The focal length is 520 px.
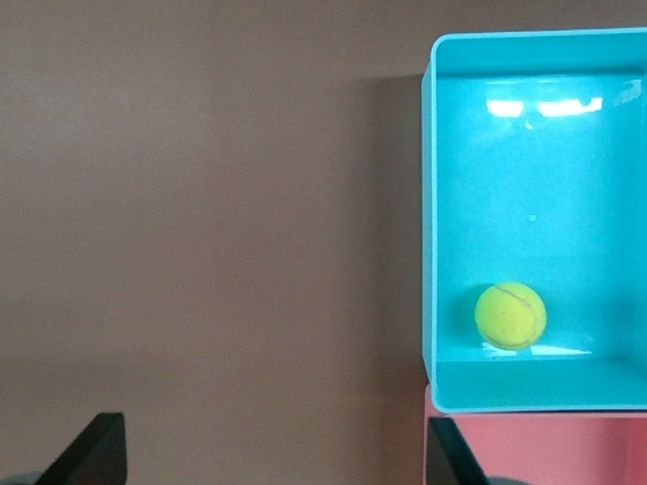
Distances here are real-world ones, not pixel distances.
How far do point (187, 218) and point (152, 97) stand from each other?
0.129 metres

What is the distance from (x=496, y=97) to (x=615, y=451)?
39.9cm

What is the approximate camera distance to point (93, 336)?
0.551 m

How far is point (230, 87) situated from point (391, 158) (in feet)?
0.587

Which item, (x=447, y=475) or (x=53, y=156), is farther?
(x=53, y=156)

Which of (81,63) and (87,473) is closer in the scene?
(87,473)

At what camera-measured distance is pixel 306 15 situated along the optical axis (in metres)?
0.511

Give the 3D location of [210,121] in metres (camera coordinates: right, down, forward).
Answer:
(-0.116, -0.124, 0.524)

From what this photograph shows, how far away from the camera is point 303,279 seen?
1.775ft

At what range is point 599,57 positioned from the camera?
474mm

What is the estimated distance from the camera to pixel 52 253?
21.29 inches

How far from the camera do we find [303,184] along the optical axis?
0.530 meters

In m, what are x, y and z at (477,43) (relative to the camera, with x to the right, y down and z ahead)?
(0.128, -0.166, 0.429)

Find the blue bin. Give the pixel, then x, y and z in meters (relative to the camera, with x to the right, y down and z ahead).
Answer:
[577,387], at (0.237, 0.135, 0.482)

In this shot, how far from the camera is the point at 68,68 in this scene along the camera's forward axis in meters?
0.519

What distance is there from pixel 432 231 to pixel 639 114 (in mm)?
270

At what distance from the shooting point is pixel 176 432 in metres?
0.561
